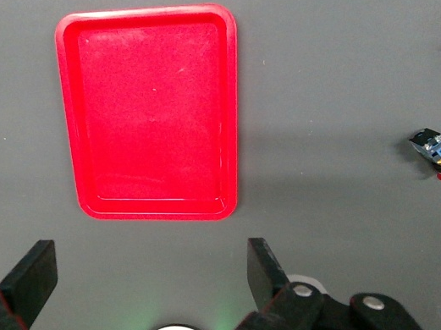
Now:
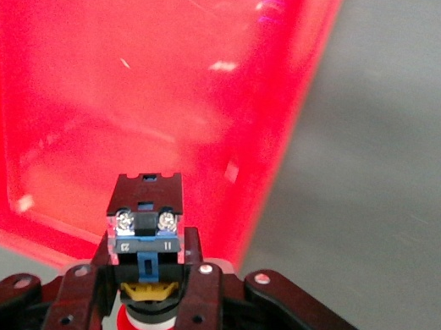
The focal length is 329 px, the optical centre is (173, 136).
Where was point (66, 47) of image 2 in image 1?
[121, 89]
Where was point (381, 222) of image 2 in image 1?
[292, 128]
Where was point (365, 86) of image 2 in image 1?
[259, 68]
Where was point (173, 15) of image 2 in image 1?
[171, 61]
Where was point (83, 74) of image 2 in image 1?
[132, 100]
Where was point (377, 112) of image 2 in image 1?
[268, 77]
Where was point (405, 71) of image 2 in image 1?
[272, 57]
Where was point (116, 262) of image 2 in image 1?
moved
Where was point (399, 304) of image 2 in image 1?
[318, 169]
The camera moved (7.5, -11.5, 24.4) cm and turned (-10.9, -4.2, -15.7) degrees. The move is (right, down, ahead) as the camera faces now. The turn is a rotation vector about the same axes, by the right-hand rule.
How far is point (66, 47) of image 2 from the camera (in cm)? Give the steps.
Match in image 1: (121, 89)
Lens distortion: small
Without the rotation = (121, 89) rotated by (10.9, 4.2, 15.7) degrees = (167, 14)
Shift in x = 167 − 66 = 101 px
Pixels from centre = 167 − 173 = -6 px
Depth = (focal length × move right − pixels from centre × move ahead) / shift = (329 × 7.5 − (-6) × 24.4) / 101 = (2467.5 − (-146.4)) / 101 = 2613.9 / 101 = 25.9 cm
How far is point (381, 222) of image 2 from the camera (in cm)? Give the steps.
Match in image 1: (292, 128)
Lens distortion: small
Without the rotation = (292, 128) rotated by (10.9, 4.2, 15.7) degrees = (328, 102)
Shift in y = 102 − 222 = -120 px
Pixels from centre = 102 − 136 = -34 px
Depth = (focal length × move down − pixels from centre × move ahead) / shift = (329 × (-11.5) − (-34) × 24.4) / (-120) = (-3783.5 − (-829.6)) / (-120) = -2953.9 / (-120) = 24.6 cm
